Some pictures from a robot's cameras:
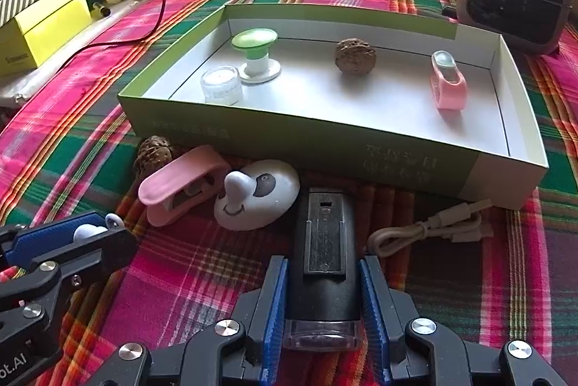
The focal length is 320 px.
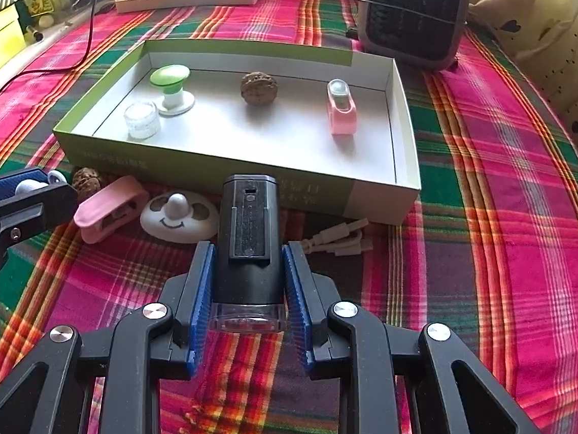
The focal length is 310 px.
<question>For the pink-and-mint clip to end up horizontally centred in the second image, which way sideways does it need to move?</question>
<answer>Right.</answer>
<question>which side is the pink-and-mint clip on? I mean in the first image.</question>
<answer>Left.</answer>
